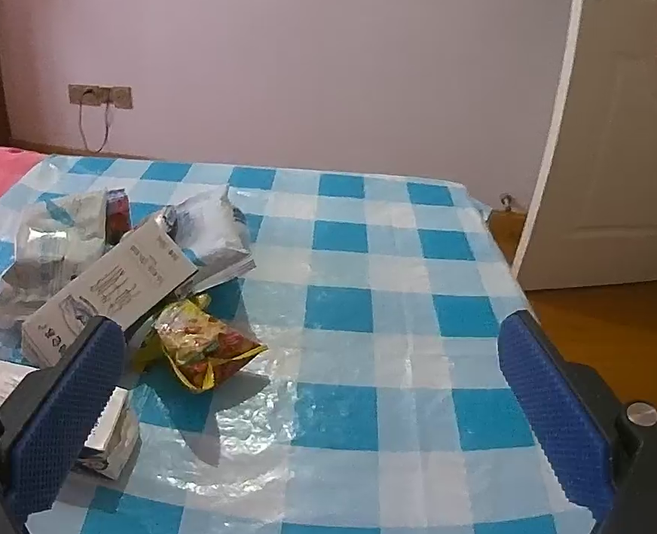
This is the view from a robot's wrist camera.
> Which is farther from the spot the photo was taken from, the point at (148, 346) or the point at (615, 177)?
the point at (615, 177)
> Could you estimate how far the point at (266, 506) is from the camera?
25.3 cm
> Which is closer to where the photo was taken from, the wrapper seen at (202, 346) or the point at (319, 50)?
the wrapper seen at (202, 346)
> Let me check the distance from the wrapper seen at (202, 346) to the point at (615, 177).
121.1 cm
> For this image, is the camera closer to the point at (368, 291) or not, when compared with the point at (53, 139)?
yes
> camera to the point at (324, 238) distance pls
48.6 cm
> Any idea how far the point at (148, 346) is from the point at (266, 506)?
14.1 cm
